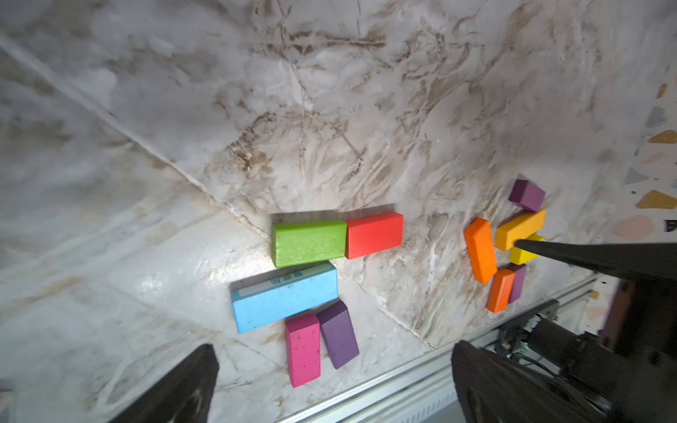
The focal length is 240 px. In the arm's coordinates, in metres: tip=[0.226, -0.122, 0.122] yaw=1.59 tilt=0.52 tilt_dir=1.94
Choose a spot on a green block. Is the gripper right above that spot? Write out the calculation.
Green block: pixel (306, 241)
Where the gripper would land: (270, 253)
Gap right in the image: about 0.027 m
Gap up in the image: about 0.006 m
Image right, in the arm's axes = (cos(yaw), sin(yaw)) = (cos(1.59), sin(1.59)) = (-0.019, 1.000)
Image up, in the arm's axes = (-sin(yaw), cos(yaw)) = (-1.000, -0.019)
Move = gap right * image right + gap up * image up = 0.027 * (-0.019, 1.000) + 0.006 * (-1.000, -0.019) = (-0.007, 0.027) m
New position = tip + move = (0.226, -0.122) + (-0.007, 0.027) = (0.219, -0.095) m
Distance to move = sqrt((-0.007)^2 + 0.027^2) = 0.028 m
Lined up (within 0.02 m)? 0.028 >= 0.02, so no
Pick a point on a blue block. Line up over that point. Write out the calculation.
Blue block: pixel (264, 303)
Where the gripper would land: (270, 253)
Gap right in the image: about -0.009 m
Gap up in the image: about -0.035 m
Image right, in the arm's axes = (cos(yaw), sin(yaw)) = (cos(1.59), sin(1.59)) = (-0.019, 1.000)
Image up, in the arm's axes = (-sin(yaw), cos(yaw)) = (-1.000, -0.019)
Move = gap right * image right + gap up * image up = -0.009 * (-0.019, 1.000) + (-0.035) * (-1.000, -0.019) = (0.035, -0.008) m
New position = tip + move = (0.226, -0.122) + (0.035, -0.008) = (0.261, -0.130) m
Distance to move = sqrt(0.035^2 + (-0.008)^2) = 0.036 m
Lined up already (within 0.02 m)? 0.036 >= 0.02, so no
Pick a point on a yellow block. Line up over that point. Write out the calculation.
Yellow block: pixel (525, 225)
Where the gripper would land: (270, 253)
Gap right in the image: about 0.351 m
Gap up in the image: about -0.029 m, ignoring height (the point only appears above the landing spot because of the viewpoint)
Image right, in the arm's axes = (cos(yaw), sin(yaw)) = (cos(1.59), sin(1.59)) = (-0.019, 1.000)
Image up, in the arm's axes = (-sin(yaw), cos(yaw)) = (-1.000, -0.019)
Move = gap right * image right + gap up * image up = 0.351 * (-0.019, 1.000) + (-0.029) * (-1.000, -0.019) = (0.022, 0.352) m
New position = tip + move = (0.226, -0.122) + (0.022, 0.352) = (0.248, 0.230) m
Distance to move = sqrt(0.022^2 + 0.352^2) = 0.353 m
Lined up already (within 0.02 m)? 0.353 >= 0.02, so no
